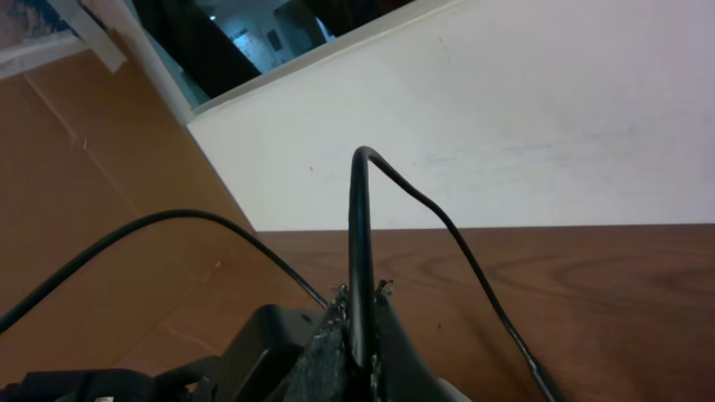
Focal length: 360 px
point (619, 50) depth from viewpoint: 39.5 centimetres
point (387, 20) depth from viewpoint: 53.6 centimetres
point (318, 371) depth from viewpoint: 6.5 centimetres
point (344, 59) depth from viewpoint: 57.9 centimetres
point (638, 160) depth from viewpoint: 44.5 centimetres
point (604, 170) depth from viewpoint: 47.1 centimetres
